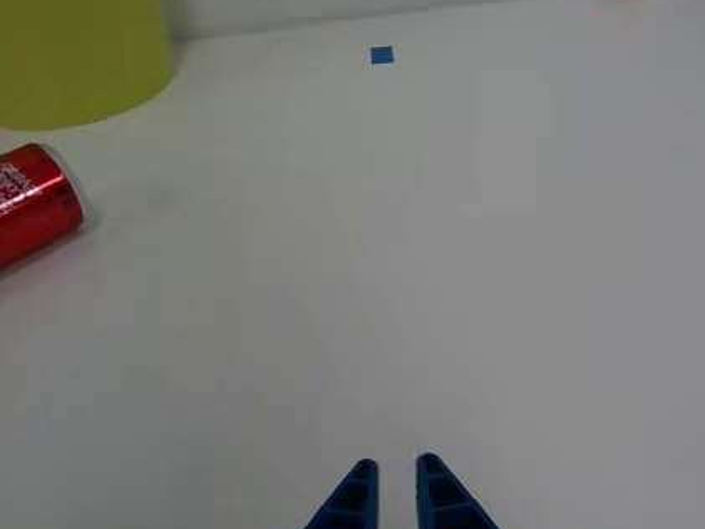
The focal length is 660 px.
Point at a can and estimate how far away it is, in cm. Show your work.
Position in the image: (30, 205)
Opposite edges: (42, 146), (42, 250)
Apparent size = 250 - 146 = 104 px
Actual size ≈ 5.7 cm
Depth = focal length · actual size / apparent size = 660 · 5.7 / 104 = 36.2 cm
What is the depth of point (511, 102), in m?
0.472
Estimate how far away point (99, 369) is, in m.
0.297
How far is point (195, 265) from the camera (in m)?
0.351
